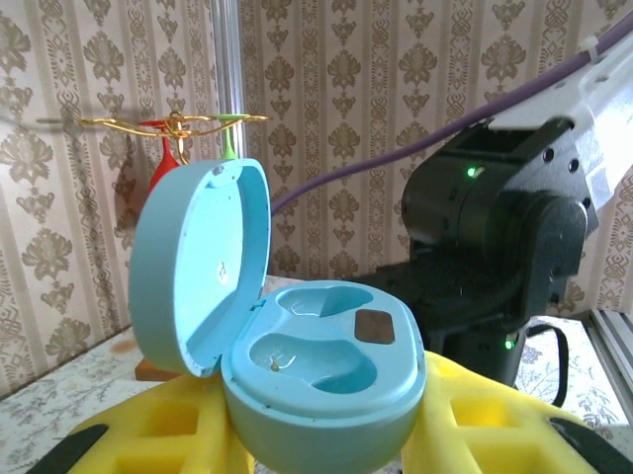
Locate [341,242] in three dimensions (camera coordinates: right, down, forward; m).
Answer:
(0.048, 0.010, 0.842)

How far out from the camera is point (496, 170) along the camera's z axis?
0.175 meters

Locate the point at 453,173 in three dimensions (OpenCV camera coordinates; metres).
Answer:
(0.068, -0.033, 0.196)

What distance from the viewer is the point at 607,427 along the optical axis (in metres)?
0.418

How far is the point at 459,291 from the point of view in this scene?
7.17 inches

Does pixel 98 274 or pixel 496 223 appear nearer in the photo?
pixel 496 223

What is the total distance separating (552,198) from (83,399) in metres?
0.549

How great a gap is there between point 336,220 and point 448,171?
0.633 meters

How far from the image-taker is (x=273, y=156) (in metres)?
0.854

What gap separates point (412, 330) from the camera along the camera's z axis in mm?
86

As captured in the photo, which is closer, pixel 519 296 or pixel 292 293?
pixel 292 293

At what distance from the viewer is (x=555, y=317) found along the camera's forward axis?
0.706 metres

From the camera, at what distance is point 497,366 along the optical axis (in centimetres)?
19.7

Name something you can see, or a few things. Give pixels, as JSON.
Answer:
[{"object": "teal charging case", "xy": [326, 385]}]

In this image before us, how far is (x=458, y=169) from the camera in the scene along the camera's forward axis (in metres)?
0.196

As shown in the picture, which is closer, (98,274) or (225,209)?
(225,209)

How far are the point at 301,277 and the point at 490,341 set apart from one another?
28.79 inches

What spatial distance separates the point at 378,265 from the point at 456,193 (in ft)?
2.106
